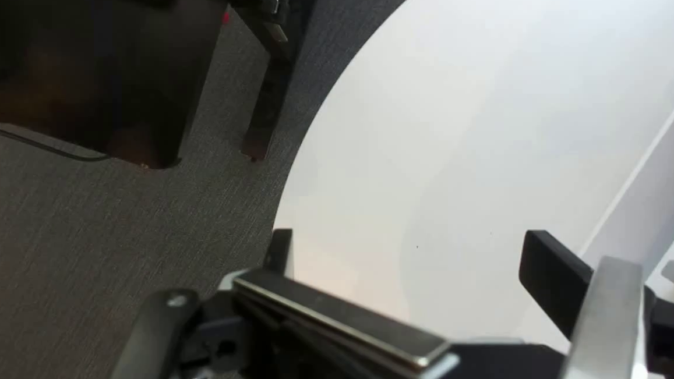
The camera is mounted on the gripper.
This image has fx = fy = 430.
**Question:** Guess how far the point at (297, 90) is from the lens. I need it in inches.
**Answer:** ~45.8 in.

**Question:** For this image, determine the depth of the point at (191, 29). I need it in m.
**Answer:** ~0.373 m.

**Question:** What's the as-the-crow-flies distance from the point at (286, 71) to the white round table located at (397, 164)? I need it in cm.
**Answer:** ~69.8 cm.

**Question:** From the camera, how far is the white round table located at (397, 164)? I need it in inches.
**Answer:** ~18.1 in.

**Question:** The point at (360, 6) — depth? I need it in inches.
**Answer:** ~44.8 in.

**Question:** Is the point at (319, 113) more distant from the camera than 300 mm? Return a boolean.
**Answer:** True

